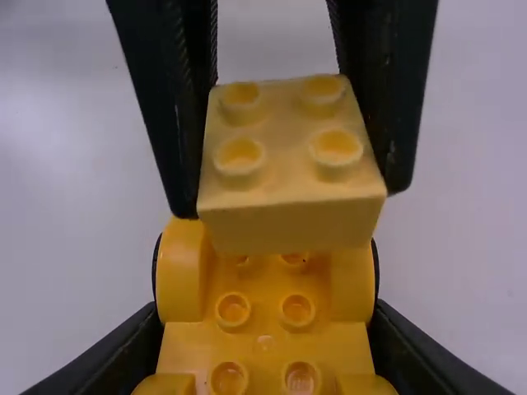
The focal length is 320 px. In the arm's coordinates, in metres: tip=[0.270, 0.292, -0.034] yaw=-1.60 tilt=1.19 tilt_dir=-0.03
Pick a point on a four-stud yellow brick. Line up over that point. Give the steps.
Four-stud yellow brick: pixel (285, 185)
Where the gripper would land: (266, 319)
Gap right in the image: about 0.004 m
Gap up in the image: about 0.002 m
Image right, in the arm's axes = (cos(yaw), sin(yaw)) = (cos(-1.60), sin(-1.60)) = (-0.029, -1.000)
Image up, in the arm's axes = (-sin(yaw), cos(yaw)) = (1.000, -0.029)
Move = gap right * image right + gap up * image up = 0.004 * (-0.029, -1.000) + 0.002 * (1.000, -0.029) = (0.002, -0.004) m
Goal = tip + move = (0.270, 0.292) + (0.002, -0.004) = (0.272, 0.288) m
Distance to move = sqrt(0.002^2 + (-0.004)^2) = 0.004 m
Already lined up (within 0.02 m)? 0.004 < 0.02, so yes
